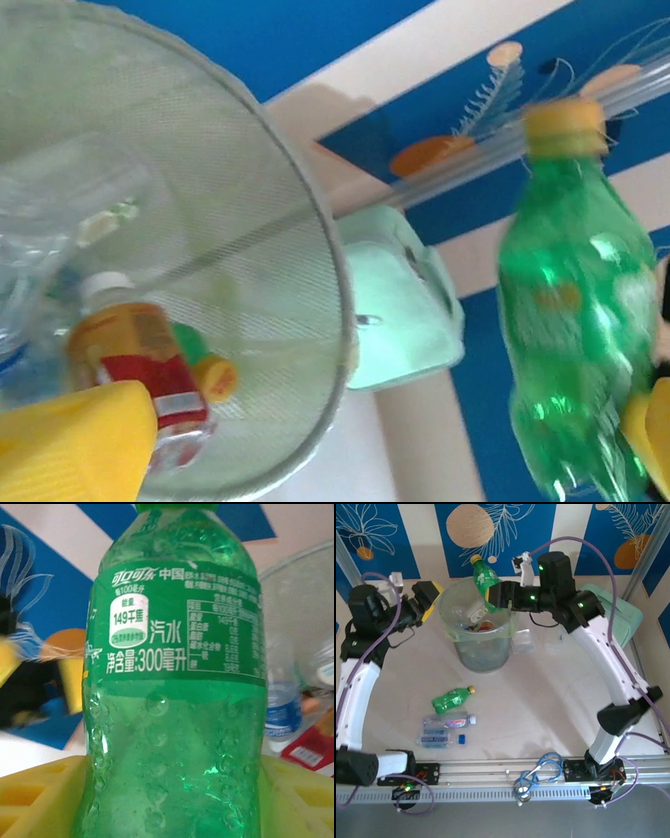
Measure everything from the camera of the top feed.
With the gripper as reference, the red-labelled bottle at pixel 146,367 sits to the left.
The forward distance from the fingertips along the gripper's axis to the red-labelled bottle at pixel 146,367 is 14 cm.
